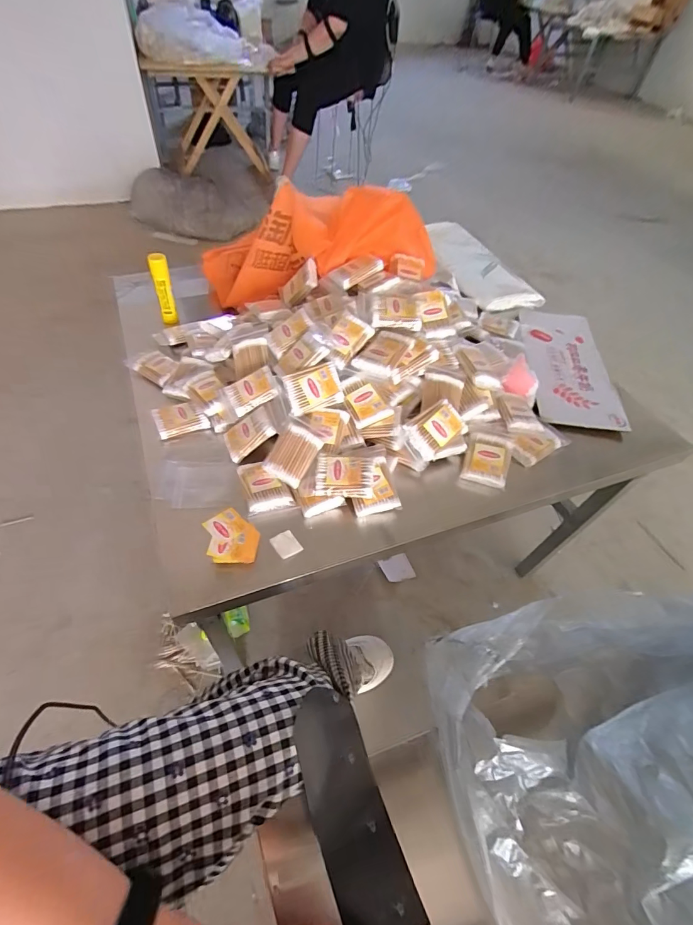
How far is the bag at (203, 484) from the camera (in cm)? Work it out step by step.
Opposite edges: (150, 489), (241, 489)
Real size ≈ 12.3 cm
Apparent size = 241 − 150 = 91 px
Focal length ≈ 400 px
Distance from the camera = focal length × real size / apparent size = 400 × 12.3 / 91 = 54.1 cm
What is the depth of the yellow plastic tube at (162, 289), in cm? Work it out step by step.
Opposite edges: (155, 253), (170, 326)
Real size ≈ 13.4 cm
Apparent size = √((170 − 155)² + (326 − 253)²) = 75 px
Distance from the camera = focal length × real size / apparent size = 400 × 13.4 / 75 = 71.5 cm
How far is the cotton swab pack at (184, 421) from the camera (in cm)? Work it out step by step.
Opposite edges: (155, 426), (205, 413)
Real size ≈ 7.7 cm
Apparent size = √((205 − 155)² + (426 − 413)²) = 52 px
Distance from the camera = focal length × real size / apparent size = 400 × 7.7 / 52 = 59.2 cm
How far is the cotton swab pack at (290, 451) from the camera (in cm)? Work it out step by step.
Opposite edges: (308, 428), (277, 479)
Real size ≈ 7.8 cm
Apparent size = √((308 − 277)² + (479 − 428)²) = 60 px
Distance from the camera = focal length × real size / apparent size = 400 × 7.8 / 60 = 52.0 cm
